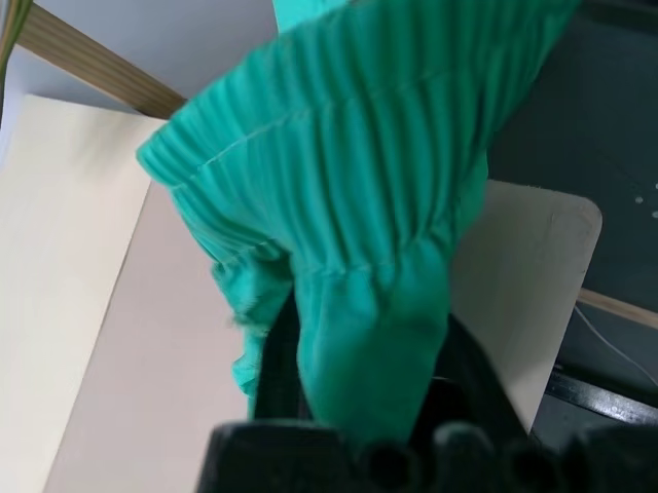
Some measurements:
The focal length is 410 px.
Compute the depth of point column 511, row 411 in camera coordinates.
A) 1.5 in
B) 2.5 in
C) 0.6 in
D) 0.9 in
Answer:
B)
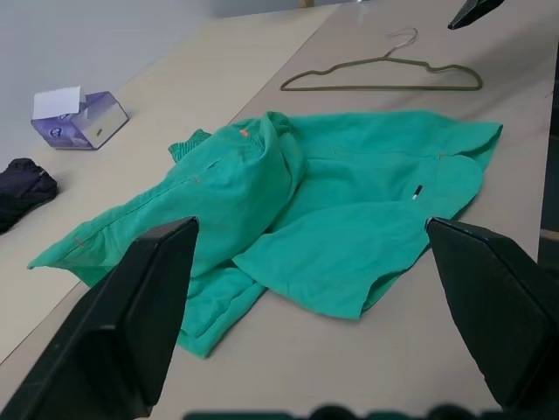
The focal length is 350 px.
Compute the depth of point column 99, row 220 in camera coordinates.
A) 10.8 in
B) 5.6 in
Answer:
A)
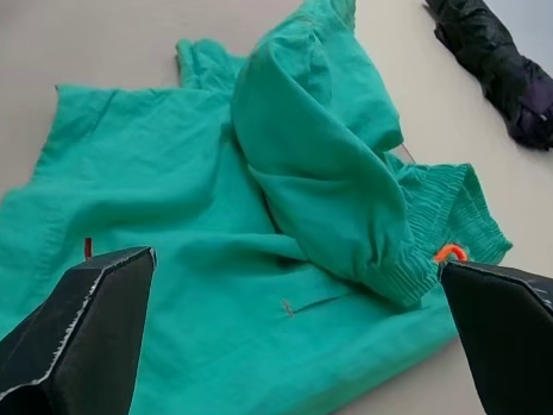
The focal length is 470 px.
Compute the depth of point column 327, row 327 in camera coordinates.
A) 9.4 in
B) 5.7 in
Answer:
A)
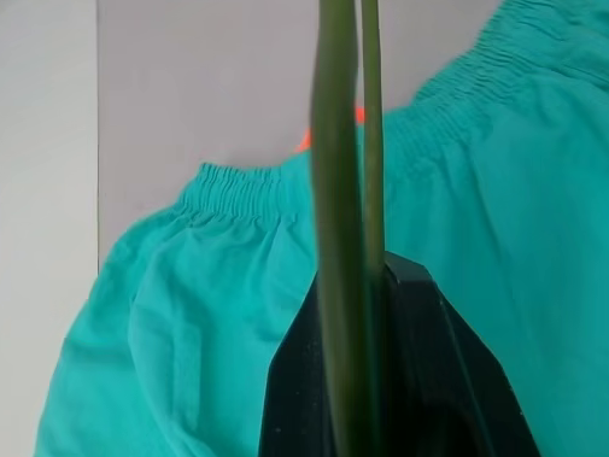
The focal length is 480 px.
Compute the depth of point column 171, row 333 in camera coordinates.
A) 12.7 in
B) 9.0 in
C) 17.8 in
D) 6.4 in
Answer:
B)
